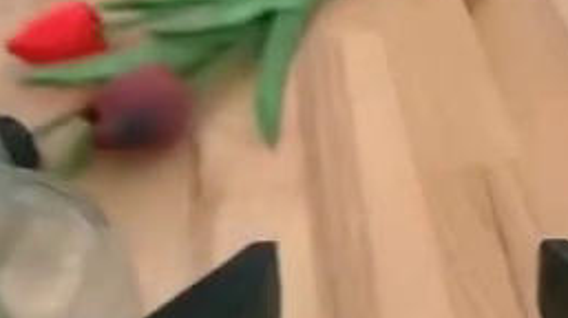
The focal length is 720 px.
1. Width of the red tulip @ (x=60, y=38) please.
approx. 1.0 inches
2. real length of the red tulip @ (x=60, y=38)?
approx. 1.8 inches
